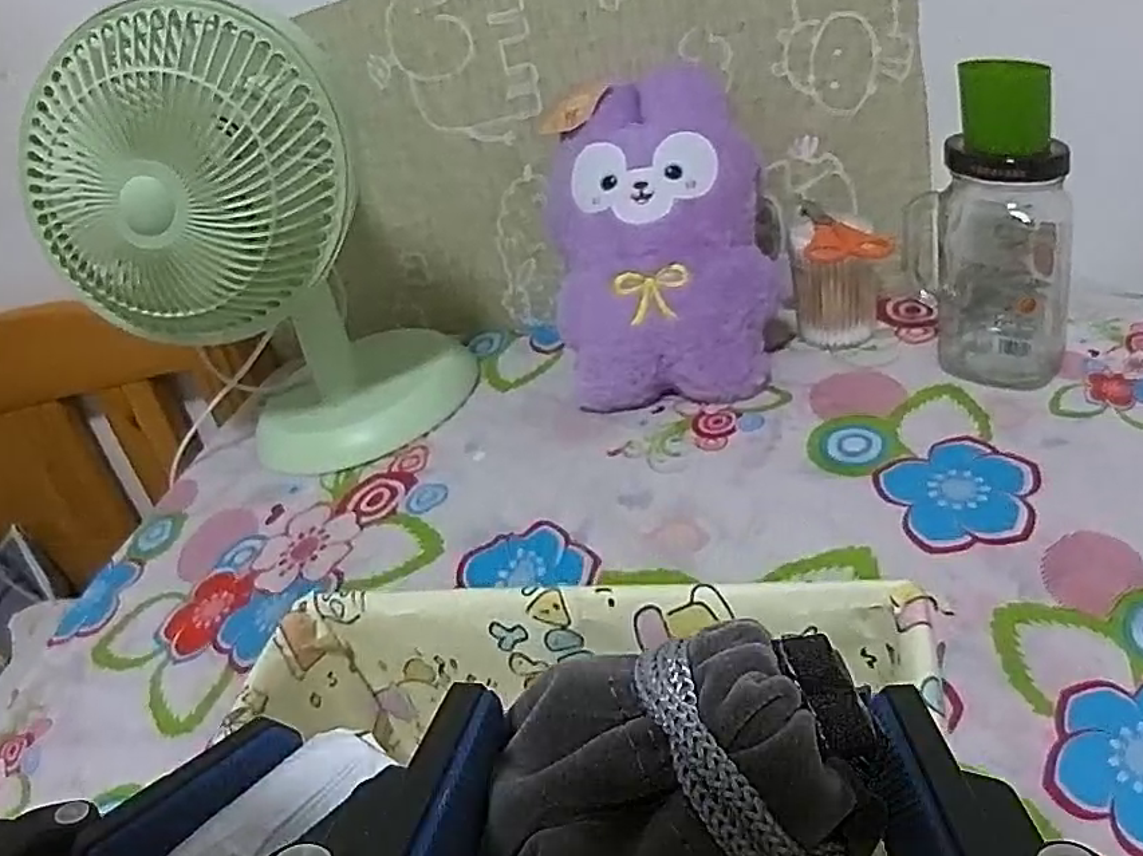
**Tell me if the purple plush at <670, 287> is wider than 9 cm. Yes or no?**
yes

**Order the grey drawstring pouch at <670, 801> and the purple plush at <670, 287> by distance to the camera: which is closest? Answer in a sentence.**
Out of the grey drawstring pouch at <670, 801> and the purple plush at <670, 287>, closest to the camera is the grey drawstring pouch.

**How far off is the mint-green fan at <186, 172> from whoever took this picture? [centimeters] Answer in a sentence.**
From the viewpoint of this photo, the mint-green fan at <186, 172> is 34.3 cm away.

**I'd like to know the distance between the mint-green fan at <186, 172> and the purple plush at <670, 287>. [centimeters] Answer in a sentence.**
The distance separating the mint-green fan at <186, 172> and the purple plush at <670, 287> is roughly 27.7 cm.

